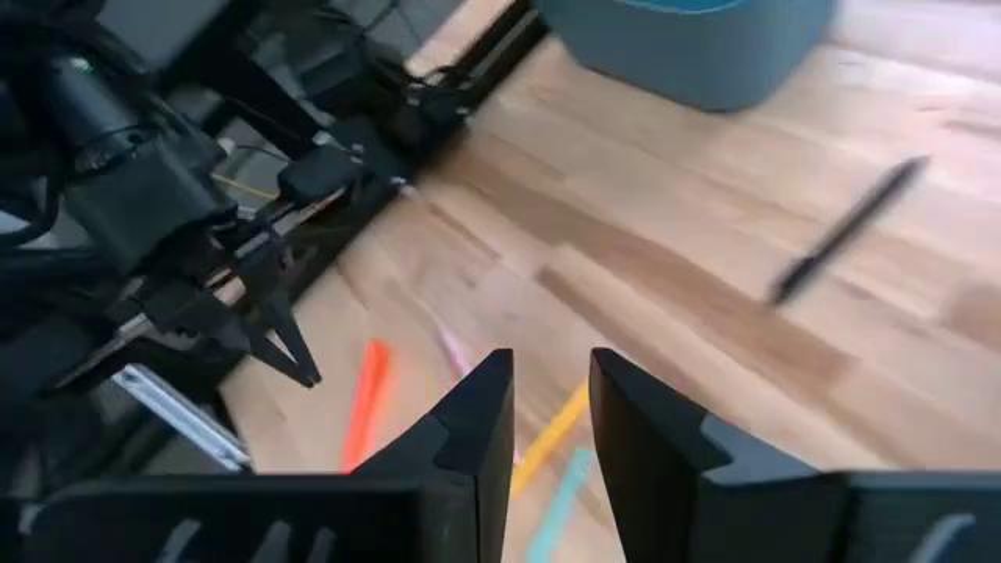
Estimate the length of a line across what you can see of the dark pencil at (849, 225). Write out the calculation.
Actual span ≈ 14.7 cm
Edge pixels: (770, 303), (921, 157)
Span in the image = √((921 - 770)² + (303 - 157)²) = 210 px
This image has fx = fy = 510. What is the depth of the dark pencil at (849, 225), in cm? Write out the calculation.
Depth = focal length · actual span / span in the image = 510 · 14.7 / 210 = 35.7 cm
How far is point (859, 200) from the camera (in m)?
0.36
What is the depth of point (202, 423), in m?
0.50
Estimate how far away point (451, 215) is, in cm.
53.2
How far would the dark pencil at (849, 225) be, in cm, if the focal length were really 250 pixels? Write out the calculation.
Depth = focal length · actual span / span in the image = 250 · 14.7 / 210 = 17.5 cm
